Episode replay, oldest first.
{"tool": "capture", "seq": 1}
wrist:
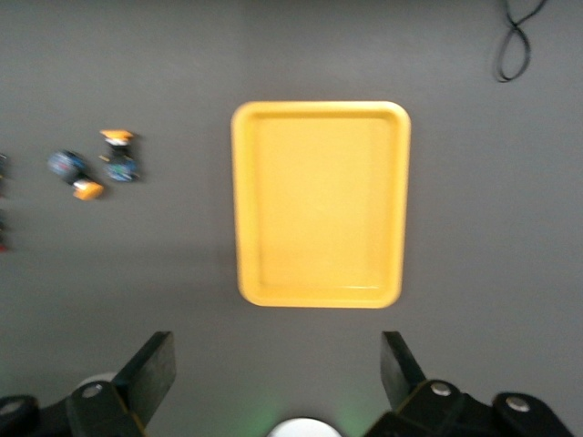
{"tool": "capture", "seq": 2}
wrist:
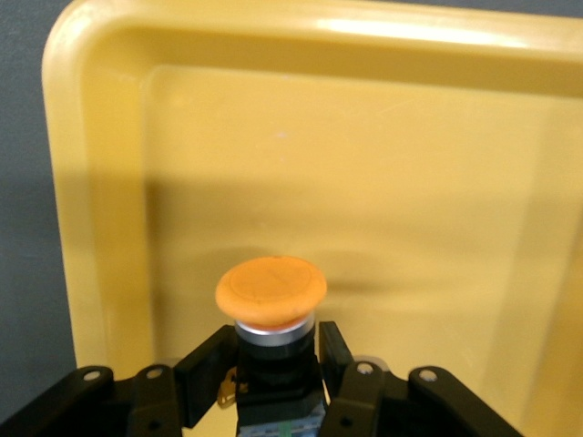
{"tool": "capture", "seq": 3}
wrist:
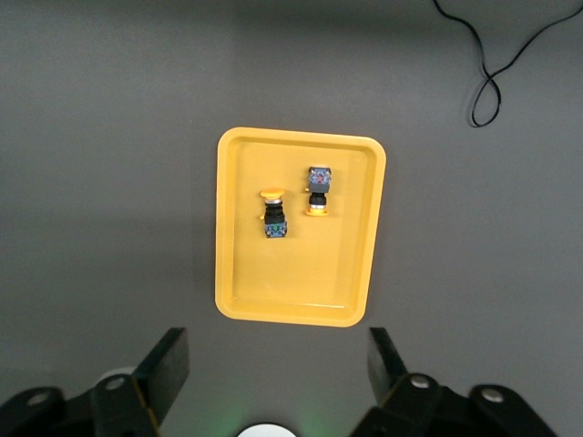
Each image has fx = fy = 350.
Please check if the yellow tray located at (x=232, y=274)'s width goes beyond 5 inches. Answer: yes
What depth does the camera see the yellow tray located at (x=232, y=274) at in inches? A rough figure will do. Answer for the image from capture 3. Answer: around 25 inches
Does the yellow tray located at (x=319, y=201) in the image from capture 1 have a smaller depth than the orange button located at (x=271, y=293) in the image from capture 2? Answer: no
